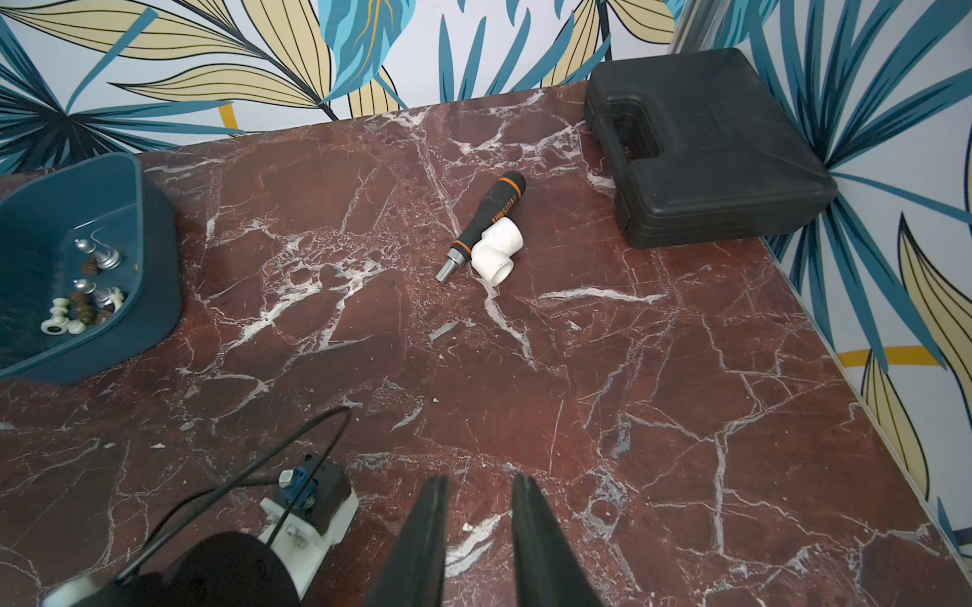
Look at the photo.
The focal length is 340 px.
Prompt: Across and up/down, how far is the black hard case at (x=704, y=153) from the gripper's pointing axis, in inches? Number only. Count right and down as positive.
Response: 9.1, -2.2

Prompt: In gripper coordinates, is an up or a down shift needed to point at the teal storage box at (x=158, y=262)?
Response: down

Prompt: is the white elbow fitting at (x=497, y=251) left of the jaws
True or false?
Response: False

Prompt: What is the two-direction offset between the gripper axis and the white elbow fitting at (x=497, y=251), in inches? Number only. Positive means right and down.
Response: 0.7, 1.2

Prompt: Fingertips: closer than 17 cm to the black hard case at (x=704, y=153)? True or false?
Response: False

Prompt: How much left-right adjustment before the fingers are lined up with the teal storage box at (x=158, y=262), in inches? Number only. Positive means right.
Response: -13.4

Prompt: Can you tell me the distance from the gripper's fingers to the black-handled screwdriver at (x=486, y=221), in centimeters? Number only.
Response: 31.6

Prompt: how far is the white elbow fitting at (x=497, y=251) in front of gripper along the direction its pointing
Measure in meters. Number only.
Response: 0.277

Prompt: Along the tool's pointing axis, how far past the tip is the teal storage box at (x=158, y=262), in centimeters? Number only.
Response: 27.4

